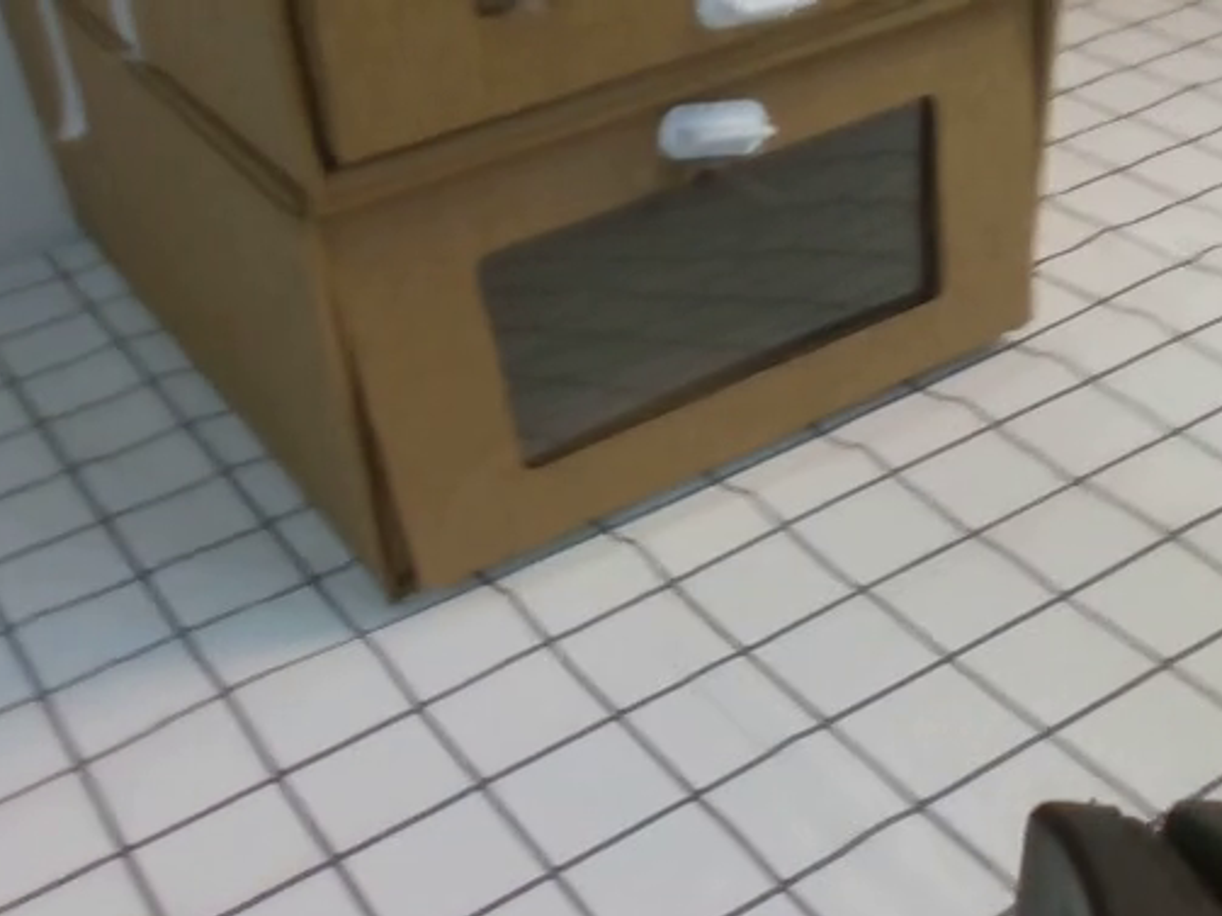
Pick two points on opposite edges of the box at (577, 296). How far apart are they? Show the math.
Physical size ~ 34.5 cm
Edge pixels: (144, 296), (1028, 296)
Size in the image = 1028 - 144 = 884 px
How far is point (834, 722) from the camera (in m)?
0.425
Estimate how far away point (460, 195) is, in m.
0.403
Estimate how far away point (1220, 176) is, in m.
0.644
